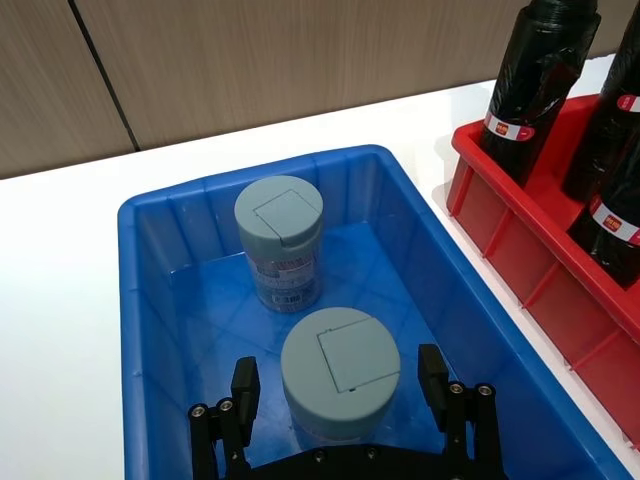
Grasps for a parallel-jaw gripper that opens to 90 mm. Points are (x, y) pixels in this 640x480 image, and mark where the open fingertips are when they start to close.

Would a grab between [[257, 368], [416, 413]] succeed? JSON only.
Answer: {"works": true}

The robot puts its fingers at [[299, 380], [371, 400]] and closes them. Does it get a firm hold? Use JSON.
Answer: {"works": false, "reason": "too_narrow"}

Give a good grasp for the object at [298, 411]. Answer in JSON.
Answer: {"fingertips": [[262, 371], [414, 399]]}

